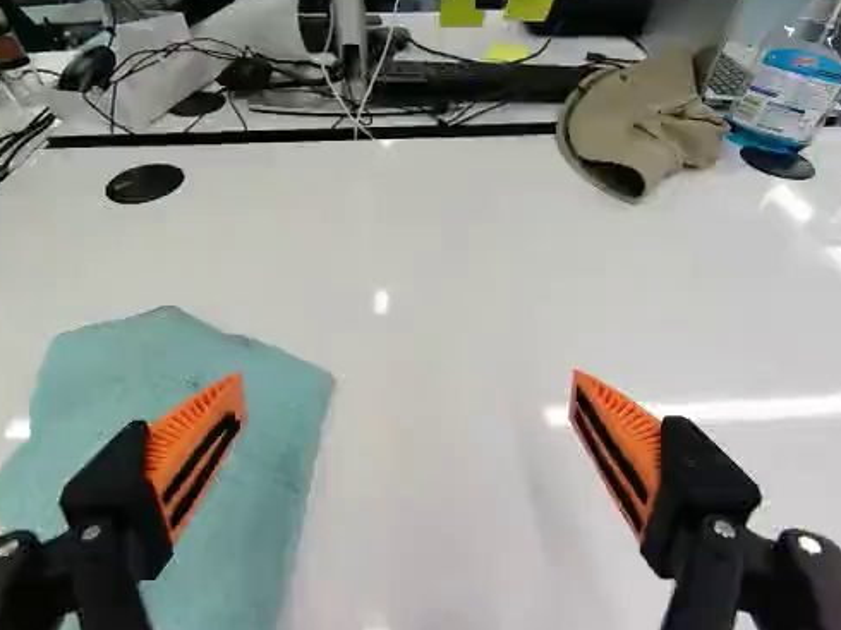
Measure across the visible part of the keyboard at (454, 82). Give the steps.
Actual span: about 31.6 cm
Edge pixels: (376, 82), (577, 82)
Span in pixels = 577 - 376 = 201 px
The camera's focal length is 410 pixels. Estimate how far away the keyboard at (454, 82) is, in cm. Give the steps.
Depth = focal length * actual span / span in pixels = 410 * 31.6 / 201 = 64.5 cm
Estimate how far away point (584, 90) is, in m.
0.62
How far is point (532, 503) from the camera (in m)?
0.26
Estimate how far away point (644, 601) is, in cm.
22.1
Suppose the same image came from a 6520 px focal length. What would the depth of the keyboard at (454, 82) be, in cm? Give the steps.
Depth = focal length * actual span / span in pixels = 6520 * 31.6 / 201 = 1025.0 cm
